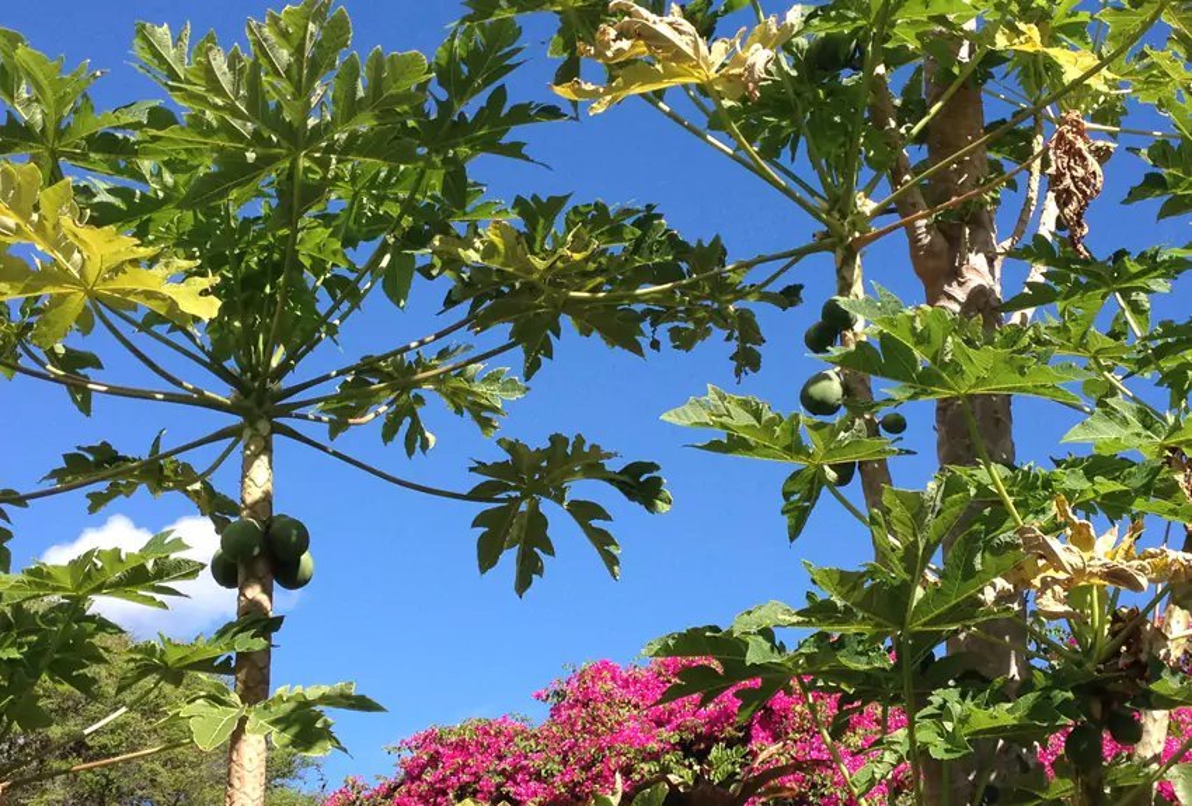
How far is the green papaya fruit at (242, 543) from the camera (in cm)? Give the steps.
Opposite edges: (241, 517), (241, 563)
Actual size: about 15.1 cm
Size in pixels = 563 - 517 = 46 px
Focal length: about 1200 px
Distance = focal length * actual size / size in pixels = 1200 * 15.1 / 46 = 393.9 cm
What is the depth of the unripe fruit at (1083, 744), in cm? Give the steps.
Opposite edges: (1083, 723), (1083, 770)
Actual size: about 11.1 cm
Size in pixels = 770 - 723 = 47 px
Distance = focal length * actual size / size in pixels = 1200 * 11.1 / 47 = 283.4 cm
